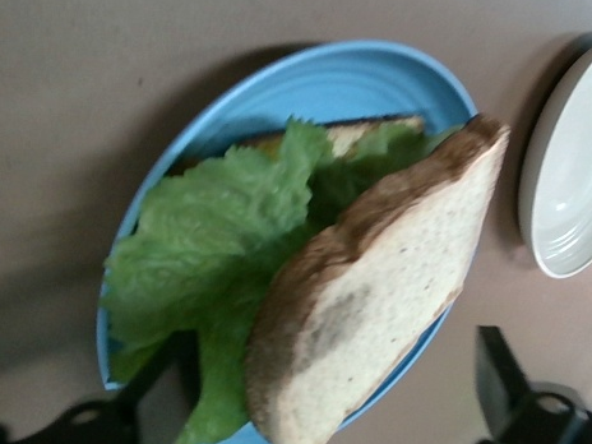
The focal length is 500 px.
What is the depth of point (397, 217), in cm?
15.9
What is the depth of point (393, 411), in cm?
34.1
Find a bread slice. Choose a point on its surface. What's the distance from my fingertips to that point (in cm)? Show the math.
Where the fingertips would meet: pixel (340, 341), depth ~ 16.4 cm
Bread slice: pixel (355, 299), depth ~ 16.0 cm
Forward = object depth - fingertip depth = 16.0 - 16.4 = -0.4 cm
Right of the fingertips ~ 0.5 cm
Down from the fingertips ~ -1.6 cm
Total distance = sqrt(forward**2 + right**2 + down**2) = sqrt((-0.4)**2 + 0.5**2 + (-1.6)**2) = 1.7 cm
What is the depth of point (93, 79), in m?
0.159
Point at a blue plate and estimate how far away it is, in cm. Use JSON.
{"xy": [346, 79], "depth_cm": 20.8}
